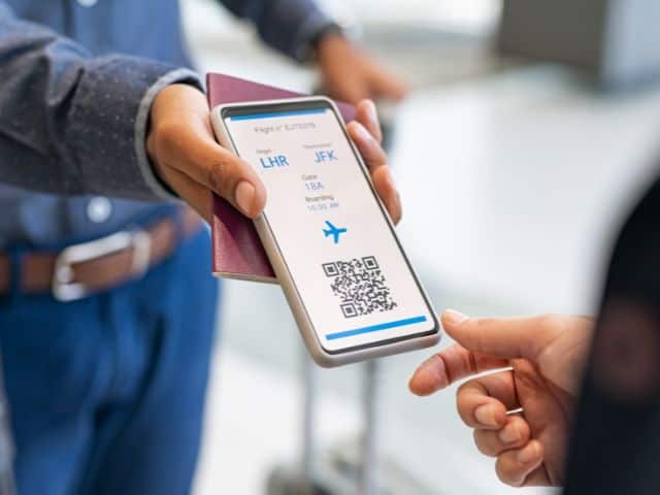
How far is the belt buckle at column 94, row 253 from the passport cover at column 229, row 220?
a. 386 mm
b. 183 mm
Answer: a.
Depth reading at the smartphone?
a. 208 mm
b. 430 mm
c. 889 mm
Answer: c.
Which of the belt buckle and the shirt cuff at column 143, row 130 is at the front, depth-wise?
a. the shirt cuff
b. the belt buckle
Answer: a.
